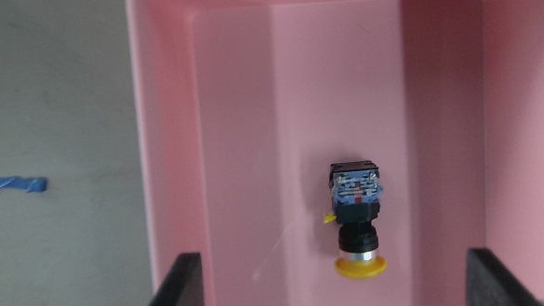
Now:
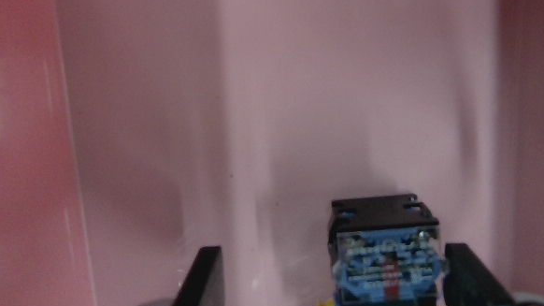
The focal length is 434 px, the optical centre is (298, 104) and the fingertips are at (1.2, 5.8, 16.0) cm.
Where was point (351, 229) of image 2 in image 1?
[340, 171]
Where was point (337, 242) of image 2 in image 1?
[333, 178]
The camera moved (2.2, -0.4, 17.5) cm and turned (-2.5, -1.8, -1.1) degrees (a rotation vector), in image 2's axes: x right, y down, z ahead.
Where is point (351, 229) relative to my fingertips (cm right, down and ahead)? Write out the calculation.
Match in image 1: (340, 171)
Lens distortion: small
Without the rotation = (340, 171) rotated by (2.5, 1.8, 1.1) degrees = (352, 153)
Shift in y = 153 − 229 = -76 px
Pixels from centre = 153 − 104 = 49 px
Depth = (focal length × move down − pixels from centre × move ahead) / shift = (434 × (-0.4) − 49 × 17.5) / (-76) = (-173.6 − 857.5) / (-76) = -1031.1 / (-76) = 13.6 cm
Right of the camera = (x − centre x) × depth / focal length = (351 − 298) × 13.6 / 434 = 1.7 cm
Down from the camera = (y − centre y) × depth / focal length = (229 − 104) × 13.6 / 434 = 3.9 cm
Offset = (right, down, depth) − fingertips = (1.7, 3.9, 13.6) − (1.2, 5.8, 16.0) = (0.5, -1.9, -2.4) cm
Between the fingers? no
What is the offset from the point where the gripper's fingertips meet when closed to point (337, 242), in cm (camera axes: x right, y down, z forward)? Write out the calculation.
Match in image 1: (333, 178)
Lens distortion: small
Without the rotation = (333, 178) rotated by (2.5, 1.8, 1.1) degrees = (345, 160)
Shift in y = 160 − 242 = -82 px
Pixels from centre = 160 − 104 = 56 px
Depth = (focal length × move down − pixels from centre × move ahead) / shift = (434 × (-0.4) − 56 × 17.5) / (-82) = (-173.6 − 980) / (-82) = -1153.6 / (-82) = 14.1 cm
Right of the camera = (x − centre x) × depth / focal length = (337 − 298) × 14.1 / 434 = 1.3 cm
Down from the camera = (y − centre y) × depth / focal length = (242 − 104) × 14.1 / 434 = 4.5 cm
Offset = (right, down, depth) − fingertips = (1.3, 4.5, 14.1) − (1.2, 5.8, 16.0) = (0.1, -1.3, -1.9) cm
Between the fingers? maybe
